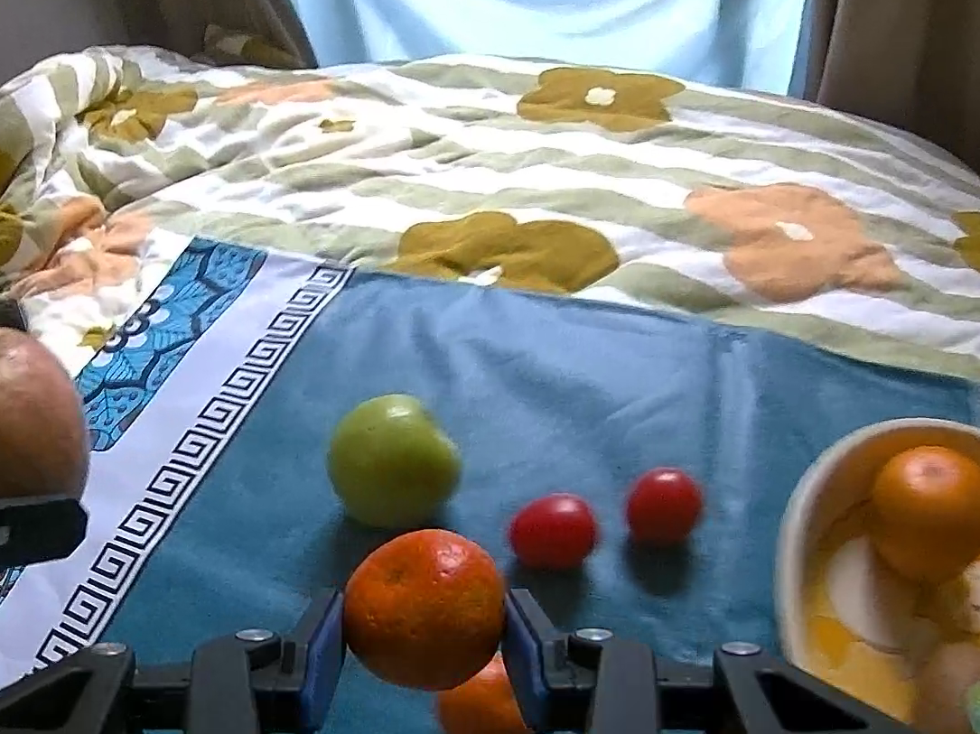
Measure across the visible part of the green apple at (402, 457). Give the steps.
True size ≈ 4.9 cm
Edges: (342, 504), (441, 429)
Size in pixels = √((441 - 342)² + (504 - 429)²) = 124 px
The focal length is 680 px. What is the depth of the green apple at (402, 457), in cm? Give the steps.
Depth = focal length · true size / size in pixels = 680 · 4.9 / 124 = 26.9 cm
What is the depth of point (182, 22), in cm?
145.3
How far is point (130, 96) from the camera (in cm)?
116.3
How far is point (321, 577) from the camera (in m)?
0.274
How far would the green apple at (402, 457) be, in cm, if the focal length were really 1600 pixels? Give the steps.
Depth = focal length · true size / size in pixels = 1600 · 4.9 / 124 = 63.2 cm
